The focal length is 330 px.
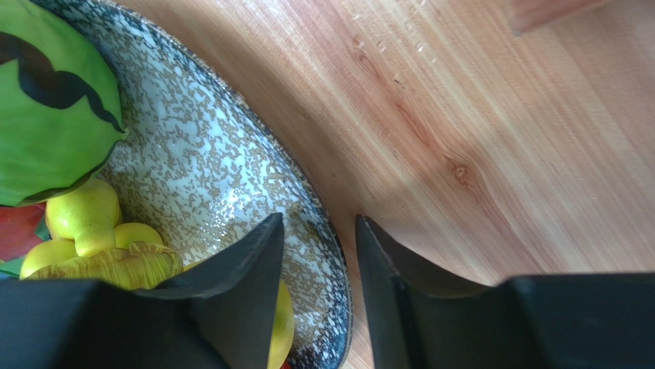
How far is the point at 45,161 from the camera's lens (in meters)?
0.124

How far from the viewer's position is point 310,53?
0.401 ft

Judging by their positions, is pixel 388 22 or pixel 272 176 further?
pixel 272 176

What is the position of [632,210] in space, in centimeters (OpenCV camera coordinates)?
(9.9, 0.9, 10.5)

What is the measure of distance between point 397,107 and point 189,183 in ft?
0.356

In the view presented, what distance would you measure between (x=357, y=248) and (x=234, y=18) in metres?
0.108

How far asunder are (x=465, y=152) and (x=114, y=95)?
14.8 centimetres

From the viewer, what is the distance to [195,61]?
11.9 centimetres

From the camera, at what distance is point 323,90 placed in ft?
0.418

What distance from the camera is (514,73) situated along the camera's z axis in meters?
0.099

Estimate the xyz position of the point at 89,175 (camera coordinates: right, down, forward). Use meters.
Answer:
(-0.103, -0.004, 0.145)

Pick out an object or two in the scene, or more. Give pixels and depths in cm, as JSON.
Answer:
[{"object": "plate", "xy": [230, 177], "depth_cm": 15.4}]

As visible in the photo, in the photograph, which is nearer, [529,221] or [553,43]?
[553,43]

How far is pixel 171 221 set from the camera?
0.182m

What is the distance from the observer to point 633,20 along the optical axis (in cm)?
8.3

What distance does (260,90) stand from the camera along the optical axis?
0.139m

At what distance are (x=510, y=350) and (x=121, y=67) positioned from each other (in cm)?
16.7

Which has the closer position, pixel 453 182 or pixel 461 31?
pixel 461 31
